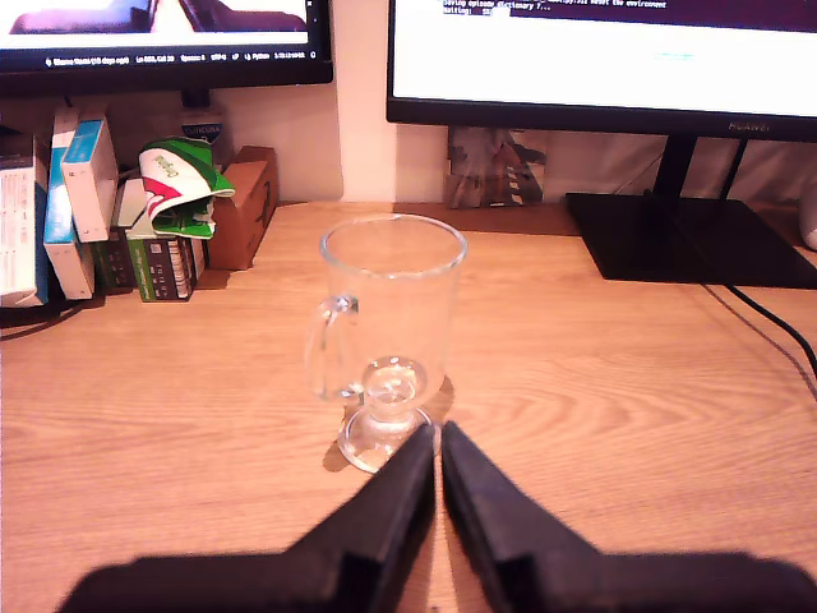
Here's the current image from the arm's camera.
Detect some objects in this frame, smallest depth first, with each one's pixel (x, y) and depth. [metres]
1. clear glass mug: [378, 344], 0.239 m
2. blue white box: [89, 171], 0.366 m
3. blue white box: [72, 261], 0.371 m
4. black cable: [38, 323], 0.378 m
5. blue white box: [23, 173], 0.383 m
6. black computer monitor: [47, 46], 0.387 m
7. green black box: [165, 268], 0.396 m
8. green black box: [111, 257], 0.401 m
9. black computer monitor: [683, 70], 0.431 m

